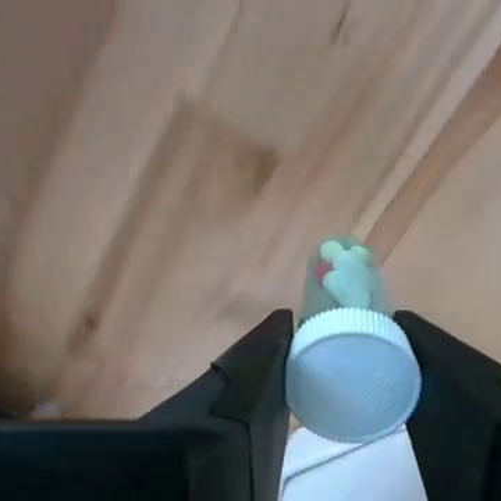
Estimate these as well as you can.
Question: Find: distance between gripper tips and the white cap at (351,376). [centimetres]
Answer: Around 2.9 centimetres.

